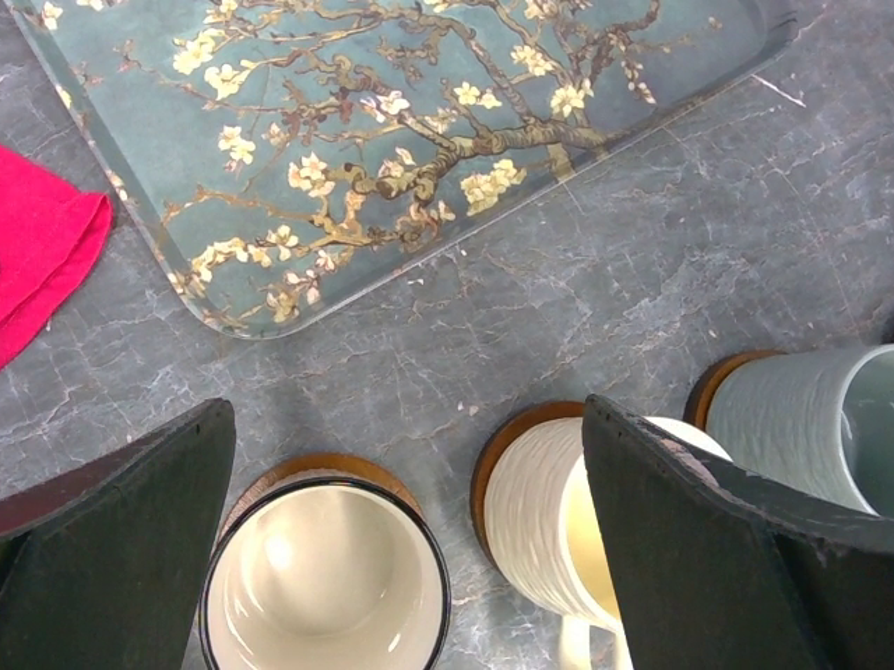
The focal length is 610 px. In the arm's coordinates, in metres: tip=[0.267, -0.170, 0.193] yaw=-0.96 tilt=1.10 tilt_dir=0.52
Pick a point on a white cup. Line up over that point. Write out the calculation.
White cup: pixel (327, 579)
Going straight down, the gripper lands at: (352, 442)
Error right in the image ≈ -0.013 m
Error up in the image ≈ -0.068 m
Image right, in the arm's axes = (cos(yaw), sin(yaw)) = (cos(-0.96), sin(-0.96)) = (0.574, -0.819)
Image up, in the arm's axes = (-sin(yaw), cos(yaw)) = (0.819, 0.574)
Move = error right * image right + error up * image up = -0.013 * (0.574, -0.819) + (-0.068) * (0.819, 0.574) = (-0.063, -0.028) m
Target = tip + move = (0.267, -0.170) + (-0.063, -0.028) = (0.204, -0.198) m
Length of the move = sqrt((-0.063)^2 + (-0.028)^2) = 0.069 m
Lined up already (within 0.02 m)? 0.069 >= 0.02, so no
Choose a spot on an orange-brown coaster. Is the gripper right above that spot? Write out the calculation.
Orange-brown coaster: pixel (479, 482)
Going straight down, the gripper lands at: (352, 442)
Error right in the image ≈ 0.068 m
Error up in the image ≈ -0.022 m
Image right, in the arm's axes = (cos(yaw), sin(yaw)) = (cos(-0.96), sin(-0.96)) = (0.574, -0.819)
Image up, in the arm's axes = (-sin(yaw), cos(yaw)) = (0.819, 0.574)
Move = error right * image right + error up * image up = 0.068 * (0.574, -0.819) + (-0.022) * (0.819, 0.574) = (0.021, -0.068) m
Target = tip + move = (0.267, -0.170) + (0.021, -0.068) = (0.288, -0.238) m
Length of the move = sqrt(0.021^2 + (-0.068)^2) = 0.071 m
Lined up (within 0.02 m)? 0.071 >= 0.02, so no
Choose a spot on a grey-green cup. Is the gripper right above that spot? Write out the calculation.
Grey-green cup: pixel (858, 426)
Going straight down, the gripper lands at: (352, 442)
Error right in the image ≈ 0.281 m
Error up in the image ≈ 0.005 m
Image right, in the arm's axes = (cos(yaw), sin(yaw)) = (cos(-0.96), sin(-0.96)) = (0.574, -0.819)
Image up, in the arm's axes = (-sin(yaw), cos(yaw)) = (0.819, 0.574)
Move = error right * image right + error up * image up = 0.281 * (0.574, -0.819) + 0.005 * (0.819, 0.574) = (0.165, -0.227) m
Target = tip + move = (0.267, -0.170) + (0.165, -0.227) = (0.432, -0.397) m
Length of the move = sqrt(0.165^2 + (-0.227)^2) = 0.281 m
Lined up (within 0.02 m)? 0.281 >= 0.02, so no
